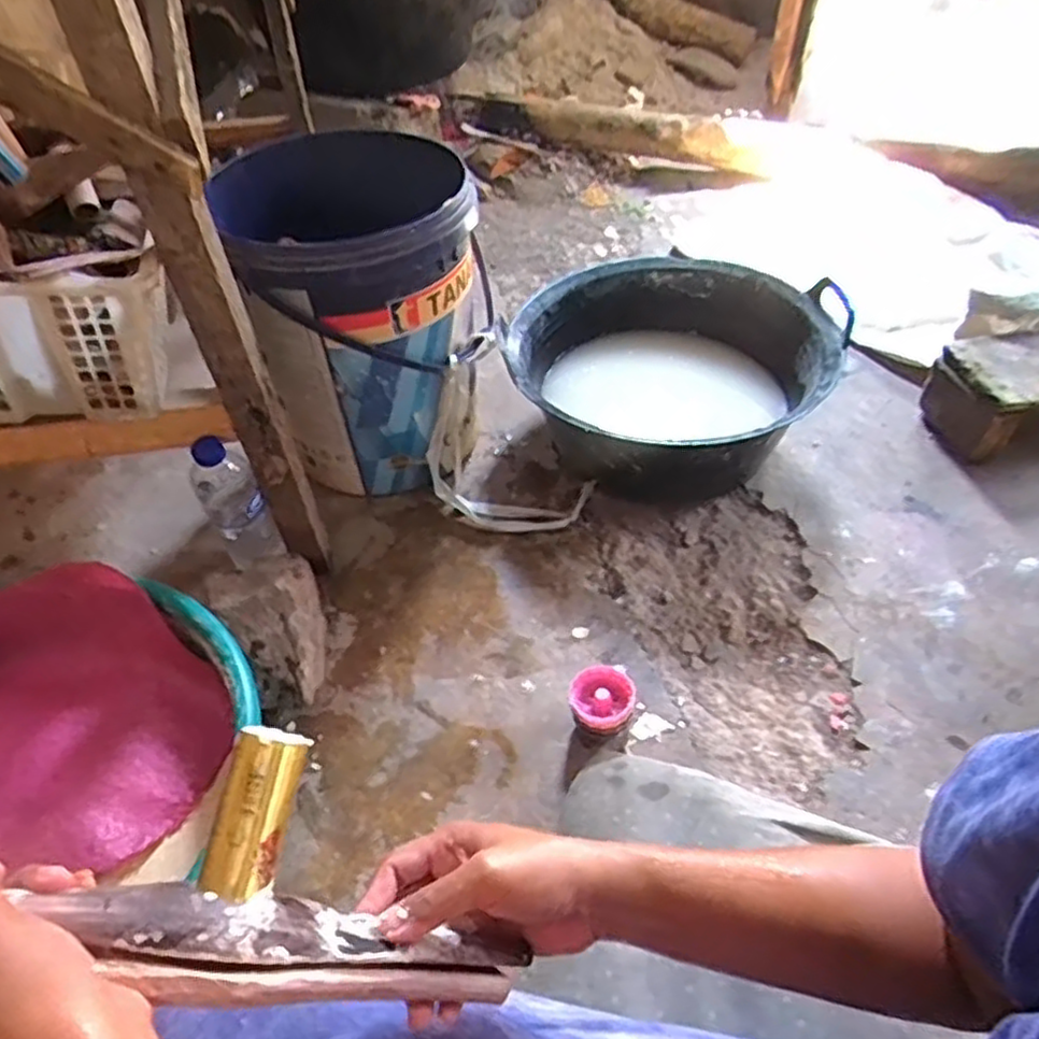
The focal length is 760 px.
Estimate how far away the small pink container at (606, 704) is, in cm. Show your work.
Endpoints: (602, 664), (602, 736)
True size ~ 7.4 cm
Size in the image = 736 - 664 = 72 px
Depth = focal length * true size / size in the image = 760 * 7.4 / 72 = 78.1 cm
